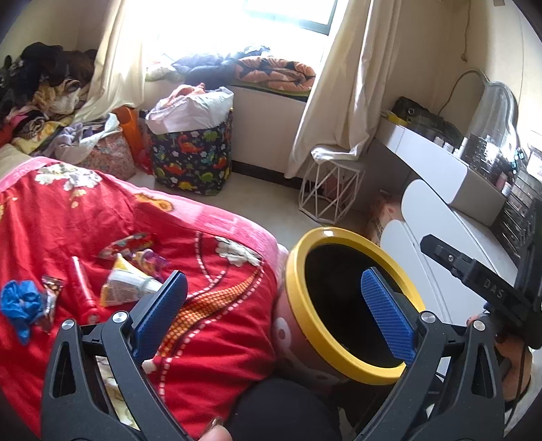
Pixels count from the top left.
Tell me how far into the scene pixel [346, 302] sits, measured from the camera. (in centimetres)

About 41.3 cm

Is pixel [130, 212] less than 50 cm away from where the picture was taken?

Yes

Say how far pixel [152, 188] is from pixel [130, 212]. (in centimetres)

About 105.9 cm

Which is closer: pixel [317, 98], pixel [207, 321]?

Pixel [207, 321]

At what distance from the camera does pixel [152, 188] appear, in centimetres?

About 120.2 cm

